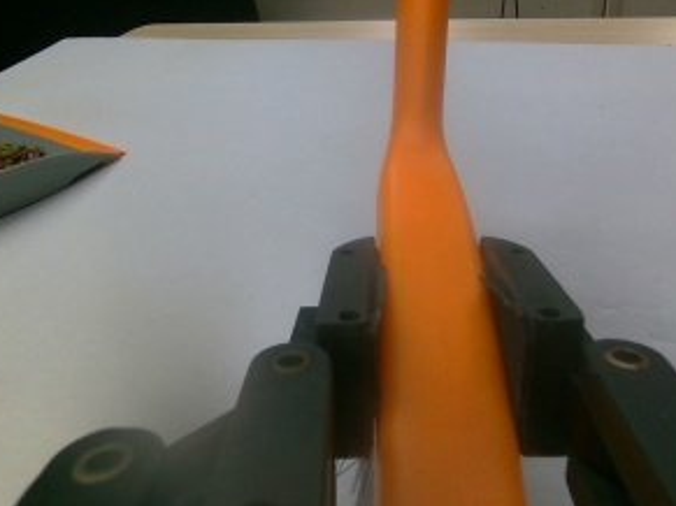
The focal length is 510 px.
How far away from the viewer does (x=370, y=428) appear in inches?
3.16

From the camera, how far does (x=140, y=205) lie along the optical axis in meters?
0.28

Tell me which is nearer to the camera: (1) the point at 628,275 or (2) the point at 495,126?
(1) the point at 628,275

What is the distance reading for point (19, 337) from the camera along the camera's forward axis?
0.725 feet

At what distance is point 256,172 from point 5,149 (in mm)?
193

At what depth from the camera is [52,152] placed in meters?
0.34

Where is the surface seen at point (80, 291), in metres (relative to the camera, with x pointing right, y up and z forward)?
(-0.114, -0.017, 0.236)

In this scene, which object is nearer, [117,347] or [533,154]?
[117,347]

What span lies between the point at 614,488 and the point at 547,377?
0.02 metres

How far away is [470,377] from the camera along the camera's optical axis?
80 mm

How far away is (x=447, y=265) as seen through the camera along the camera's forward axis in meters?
0.10

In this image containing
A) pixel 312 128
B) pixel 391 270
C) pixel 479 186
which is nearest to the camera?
pixel 391 270

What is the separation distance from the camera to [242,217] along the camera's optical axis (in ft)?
0.82

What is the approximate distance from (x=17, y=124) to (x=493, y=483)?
0.43 metres

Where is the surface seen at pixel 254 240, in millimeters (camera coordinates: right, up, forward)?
(-37, 6, 235)

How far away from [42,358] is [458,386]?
18.7 centimetres

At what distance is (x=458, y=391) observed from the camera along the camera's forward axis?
79 millimetres

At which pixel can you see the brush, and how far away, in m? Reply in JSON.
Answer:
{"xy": [426, 261], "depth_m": 0.100}
